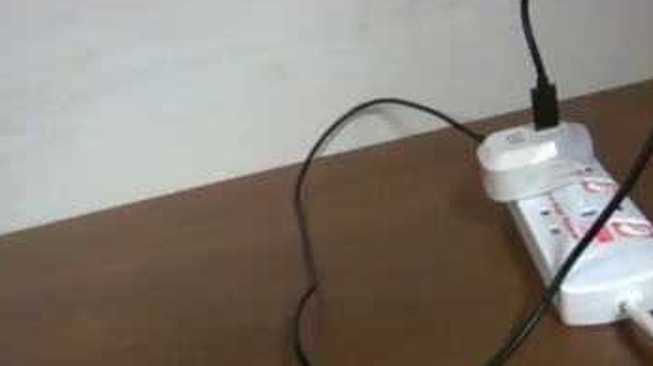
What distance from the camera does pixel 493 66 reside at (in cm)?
57.6

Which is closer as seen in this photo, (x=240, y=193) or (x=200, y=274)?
(x=200, y=274)

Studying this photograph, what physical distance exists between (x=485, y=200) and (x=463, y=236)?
0.160 feet

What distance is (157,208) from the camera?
0.619 meters

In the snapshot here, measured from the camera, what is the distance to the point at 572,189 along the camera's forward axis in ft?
1.307

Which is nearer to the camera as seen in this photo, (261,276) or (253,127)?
(261,276)

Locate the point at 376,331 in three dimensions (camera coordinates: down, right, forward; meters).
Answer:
(0.089, 0.029, 0.365)

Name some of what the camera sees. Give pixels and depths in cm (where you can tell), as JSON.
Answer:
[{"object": "socket", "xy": [599, 242], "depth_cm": 34.6}, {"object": "pale wall", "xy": [57, 49], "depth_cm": 58.2}, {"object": "cable", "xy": [301, 306]}]

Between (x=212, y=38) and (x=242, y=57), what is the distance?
0.106 feet

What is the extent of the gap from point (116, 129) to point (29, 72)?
0.324 ft

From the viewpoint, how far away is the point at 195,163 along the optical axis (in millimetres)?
626

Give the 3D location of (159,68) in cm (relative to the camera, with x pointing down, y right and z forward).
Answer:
(-10.9, -16.1, 58.7)

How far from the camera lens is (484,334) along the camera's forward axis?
0.340 m

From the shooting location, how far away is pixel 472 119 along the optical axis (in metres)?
0.596

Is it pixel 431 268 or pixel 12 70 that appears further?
pixel 12 70

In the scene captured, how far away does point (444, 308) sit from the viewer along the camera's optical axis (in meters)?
0.368

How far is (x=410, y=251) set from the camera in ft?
1.414

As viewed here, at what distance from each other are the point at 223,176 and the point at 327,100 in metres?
0.133
